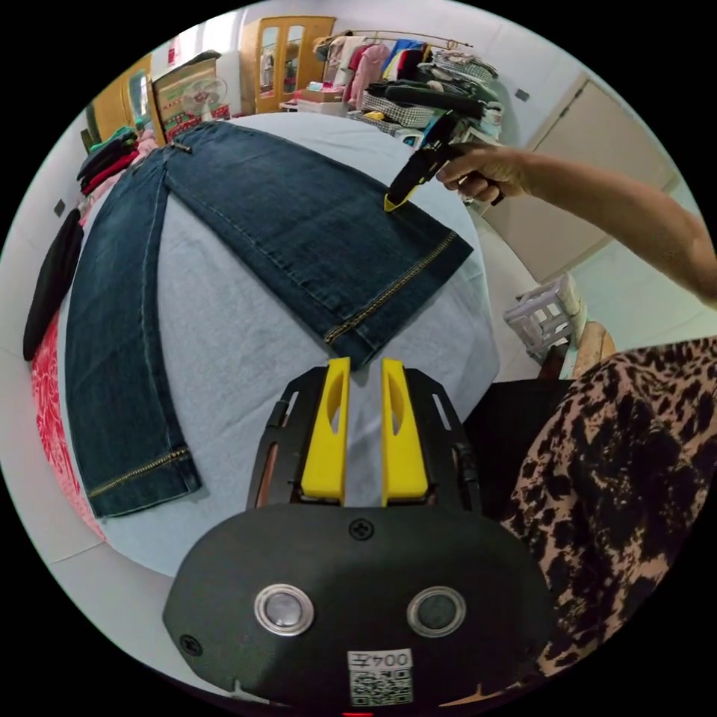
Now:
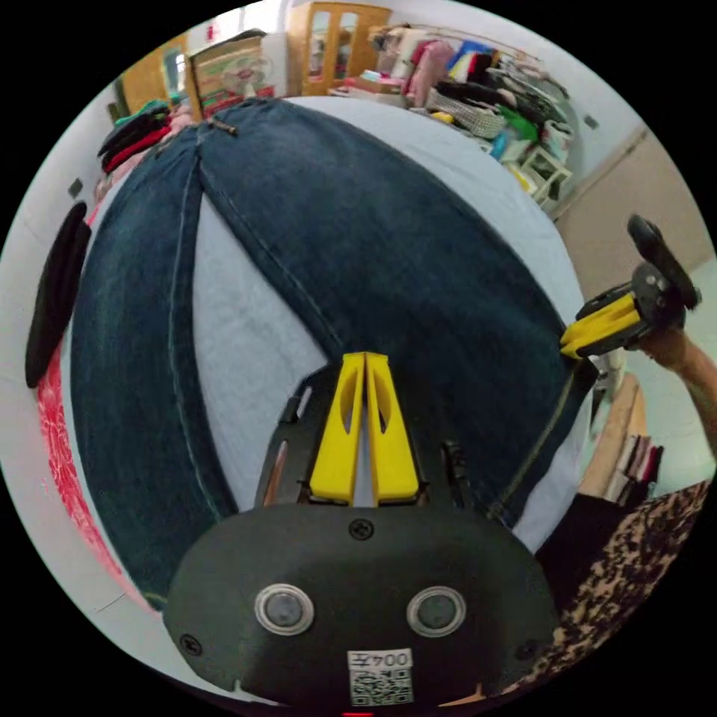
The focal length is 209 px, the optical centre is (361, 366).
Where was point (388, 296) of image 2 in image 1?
[264, 215]
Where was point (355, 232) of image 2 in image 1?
[252, 192]
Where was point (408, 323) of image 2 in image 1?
[273, 224]
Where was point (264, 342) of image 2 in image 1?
[194, 250]
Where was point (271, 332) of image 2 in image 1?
[198, 245]
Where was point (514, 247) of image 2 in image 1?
[376, 180]
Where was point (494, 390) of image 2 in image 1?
[338, 249]
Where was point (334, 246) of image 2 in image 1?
[238, 201]
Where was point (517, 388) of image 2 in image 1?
[363, 249]
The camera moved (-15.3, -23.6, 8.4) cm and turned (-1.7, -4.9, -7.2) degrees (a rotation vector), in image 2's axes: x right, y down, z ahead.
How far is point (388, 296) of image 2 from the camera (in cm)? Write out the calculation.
Same point in image 1: (264, 215)
Lens distortion: too large to triangulate
Depth ~ 23.3 cm
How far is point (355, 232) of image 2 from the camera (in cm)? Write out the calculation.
Same point in image 1: (252, 192)
Lens distortion: too large to triangulate
Depth ~ 24.4 cm
